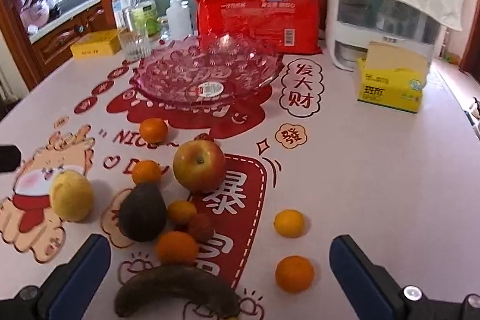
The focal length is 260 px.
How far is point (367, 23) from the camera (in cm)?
41.8
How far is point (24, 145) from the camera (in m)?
0.46
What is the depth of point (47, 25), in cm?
120.2
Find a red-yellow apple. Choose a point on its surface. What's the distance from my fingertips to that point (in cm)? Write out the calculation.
Where the fingertips would meet: at (222, 232), depth: about 12.9 cm
Red-yellow apple: at (199, 163), depth: about 31.6 cm
Ahead = object depth - fingertip depth = 31.6 - 12.9 = 18.7 cm
Right of the fingertips: about -2.6 cm
Down from the fingertips: about -3.2 cm
Distance = sqrt(ahead^2 + right^2 + down^2) = sqrt(18.7^2 + (-2.6)^2 + (-3.2)^2) = 19.1 cm
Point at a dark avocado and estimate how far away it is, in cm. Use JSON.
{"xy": [142, 211], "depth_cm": 27.6}
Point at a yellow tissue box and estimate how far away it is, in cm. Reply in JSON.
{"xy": [389, 78], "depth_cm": 39.5}
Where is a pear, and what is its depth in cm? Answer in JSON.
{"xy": [72, 196], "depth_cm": 29.5}
